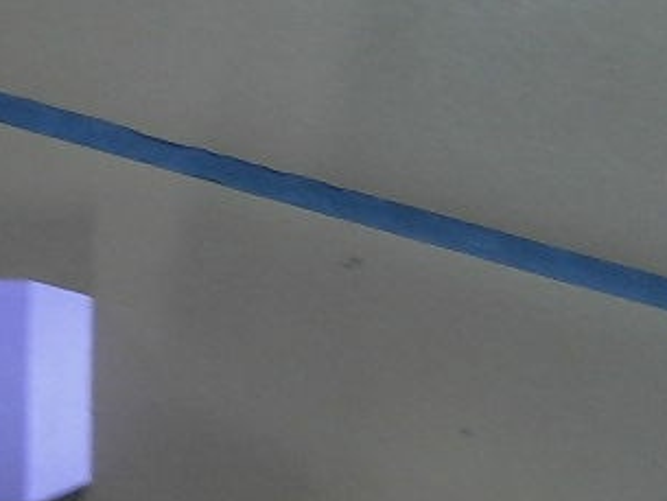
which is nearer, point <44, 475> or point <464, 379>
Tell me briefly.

Point <44, 475>, I think.

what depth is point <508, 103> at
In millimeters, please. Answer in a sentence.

The depth is 333 mm.

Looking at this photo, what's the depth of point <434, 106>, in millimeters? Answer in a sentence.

That's 334 mm.

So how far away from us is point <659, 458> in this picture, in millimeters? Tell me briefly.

Somewhere near 317 mm.

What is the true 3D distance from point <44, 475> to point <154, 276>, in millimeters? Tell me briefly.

Around 80 mm, point to point.

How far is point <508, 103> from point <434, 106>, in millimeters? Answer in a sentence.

It's about 24 mm.

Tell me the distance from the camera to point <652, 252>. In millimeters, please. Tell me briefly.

Roughly 326 mm from the viewpoint.

